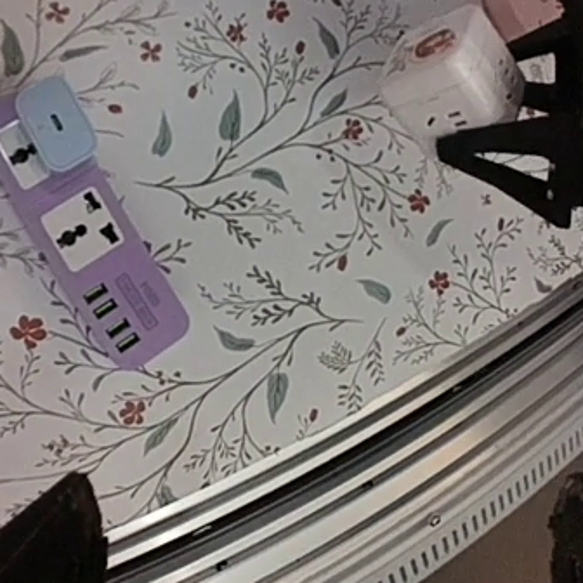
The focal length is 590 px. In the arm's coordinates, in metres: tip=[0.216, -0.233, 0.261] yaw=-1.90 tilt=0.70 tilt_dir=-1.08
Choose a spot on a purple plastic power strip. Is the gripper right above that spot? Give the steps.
Purple plastic power strip: pixel (104, 266)
Spot straight below the gripper: (107, 332)
Gap right in the image ≈ 0.000 m
Gap up in the image ≈ 0.035 m
Image right, in the arm's axes = (cos(yaw), sin(yaw)) = (cos(-1.90), sin(-1.90)) = (-0.323, -0.946)
Image up, in the arm's axes = (-sin(yaw), cos(yaw)) = (0.946, -0.323)
Move = gap right × image right + gap up × image up = 0.000 × (-0.323, -0.946) + 0.035 × (0.946, -0.323) = (0.033, -0.011) m
New position = tip + move = (0.216, -0.233) + (0.033, -0.011) = (0.249, -0.244) m
Distance to move = √(0.033² + (-0.011)²) = 0.035 m
Lined up (within 0.02 m)? 0.035 ≥ 0.02, so no
